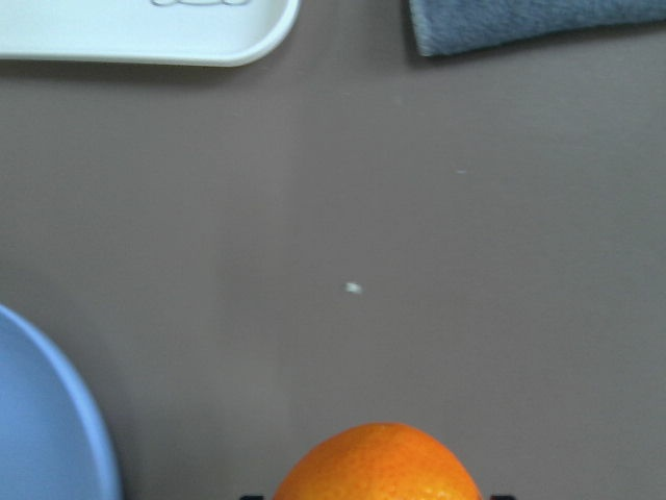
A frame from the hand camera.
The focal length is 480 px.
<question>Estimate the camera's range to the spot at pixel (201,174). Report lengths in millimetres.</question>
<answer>Approximately 245 millimetres.</answer>
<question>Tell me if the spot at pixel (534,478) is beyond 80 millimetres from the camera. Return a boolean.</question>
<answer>True</answer>
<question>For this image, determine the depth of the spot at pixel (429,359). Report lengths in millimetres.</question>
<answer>Approximately 208 millimetres.</answer>
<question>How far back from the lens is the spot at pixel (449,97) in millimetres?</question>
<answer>Approximately 217 millimetres.</answer>
